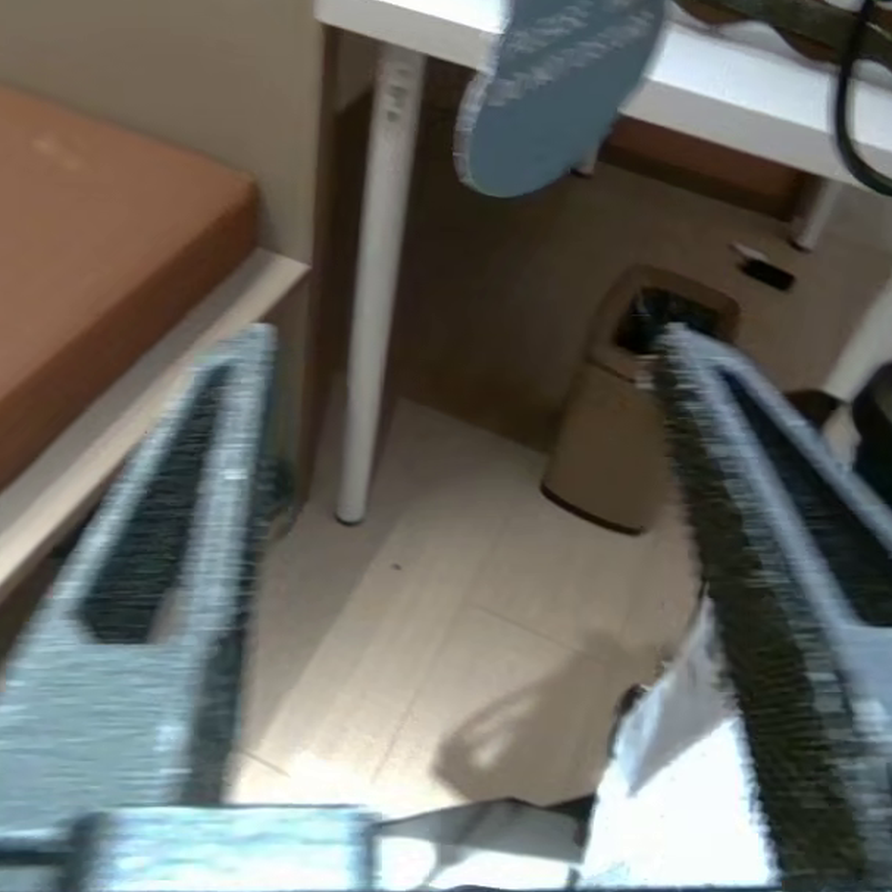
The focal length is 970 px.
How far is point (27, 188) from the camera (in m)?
0.88
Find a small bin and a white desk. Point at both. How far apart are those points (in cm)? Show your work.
Small bin: pixel (632, 419), depth ≈ 122.0 cm
White desk: pixel (763, 68), depth ≈ 74.8 cm
Difference across the image ≈ 28.9 cm
Depth difference = 122.0 - 74.8 = 47.2 cm
Straight-line distance = √(difference across the image² + depth difference²) = √(28.9² + 47.2²) = 55.3 cm
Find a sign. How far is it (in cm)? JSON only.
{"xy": [559, 36], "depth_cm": 22.4}
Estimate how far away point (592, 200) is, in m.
1.95
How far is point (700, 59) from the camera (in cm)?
75.1
